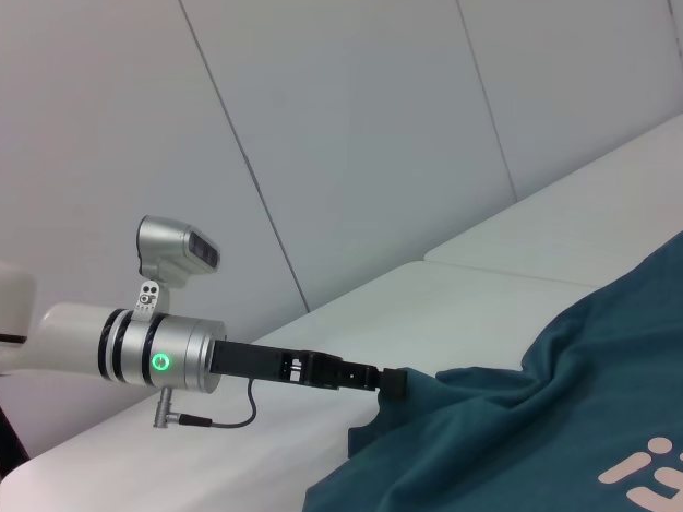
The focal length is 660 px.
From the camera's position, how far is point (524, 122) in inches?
41.84

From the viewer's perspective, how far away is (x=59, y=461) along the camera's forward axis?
77.7 centimetres

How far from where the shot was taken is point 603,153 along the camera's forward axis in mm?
1125

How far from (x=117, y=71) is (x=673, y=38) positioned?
2.976 feet

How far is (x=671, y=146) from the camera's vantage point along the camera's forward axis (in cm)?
101.2

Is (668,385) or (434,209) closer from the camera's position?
(668,385)

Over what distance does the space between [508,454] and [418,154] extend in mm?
625

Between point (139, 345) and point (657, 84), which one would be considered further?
point (657, 84)

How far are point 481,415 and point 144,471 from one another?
0.360m

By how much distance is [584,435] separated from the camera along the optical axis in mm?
444

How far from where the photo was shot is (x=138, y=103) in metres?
0.852

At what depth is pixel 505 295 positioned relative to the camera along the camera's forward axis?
2.379ft

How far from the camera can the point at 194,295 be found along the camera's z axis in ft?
3.011

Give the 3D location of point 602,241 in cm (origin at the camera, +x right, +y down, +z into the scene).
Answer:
(30.0, -1.6, 76.2)

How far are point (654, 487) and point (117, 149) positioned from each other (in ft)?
2.345

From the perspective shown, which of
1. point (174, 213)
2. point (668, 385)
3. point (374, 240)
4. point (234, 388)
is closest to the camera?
point (668, 385)

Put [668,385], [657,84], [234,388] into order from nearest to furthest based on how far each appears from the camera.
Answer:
1. [668,385]
2. [234,388]
3. [657,84]

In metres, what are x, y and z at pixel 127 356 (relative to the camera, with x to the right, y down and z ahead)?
(-0.150, 0.070, 0.467)

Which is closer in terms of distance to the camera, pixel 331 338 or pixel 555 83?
pixel 331 338

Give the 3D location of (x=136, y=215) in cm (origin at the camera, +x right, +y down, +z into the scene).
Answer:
(-26.7, -5.3, 87.2)

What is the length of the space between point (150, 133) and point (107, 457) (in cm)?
40.1

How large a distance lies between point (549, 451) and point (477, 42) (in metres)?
0.731

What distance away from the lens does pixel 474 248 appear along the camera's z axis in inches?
36.14
